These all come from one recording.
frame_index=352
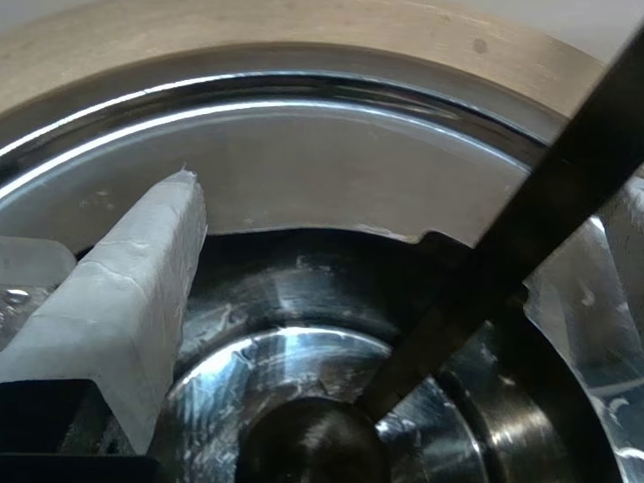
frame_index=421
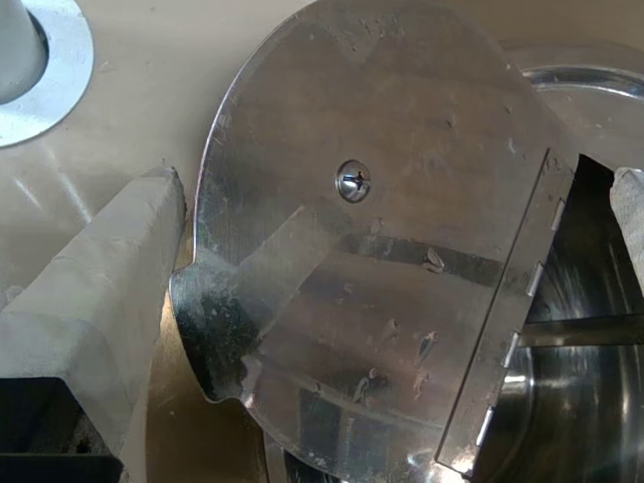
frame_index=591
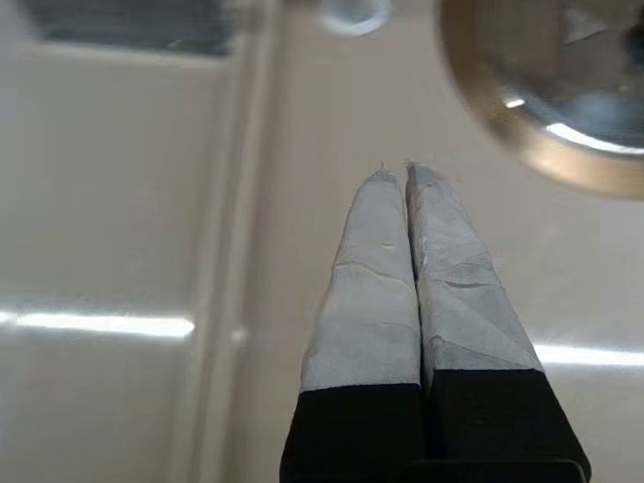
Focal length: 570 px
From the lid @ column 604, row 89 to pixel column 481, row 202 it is 14.9 cm.
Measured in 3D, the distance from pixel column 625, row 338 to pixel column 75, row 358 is 37.2 cm.
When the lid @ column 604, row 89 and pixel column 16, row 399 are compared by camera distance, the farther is the lid @ column 604, row 89.
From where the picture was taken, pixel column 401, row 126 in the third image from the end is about 16.2 cm away.
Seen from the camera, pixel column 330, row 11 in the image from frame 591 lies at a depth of 47.8 cm.
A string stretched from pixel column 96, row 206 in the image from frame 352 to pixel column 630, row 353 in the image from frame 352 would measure 13.8 cm.
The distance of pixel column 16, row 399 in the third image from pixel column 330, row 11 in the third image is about 37.3 cm.
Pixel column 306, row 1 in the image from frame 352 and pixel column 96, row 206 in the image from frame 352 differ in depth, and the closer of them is pixel column 96, row 206 in the image from frame 352.
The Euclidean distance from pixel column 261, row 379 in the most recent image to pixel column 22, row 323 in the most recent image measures 16.3 cm.
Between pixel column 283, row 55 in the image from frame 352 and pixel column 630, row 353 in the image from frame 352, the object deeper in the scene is pixel column 283, row 55 in the image from frame 352.
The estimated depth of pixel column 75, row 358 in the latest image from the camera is 37.8 cm.
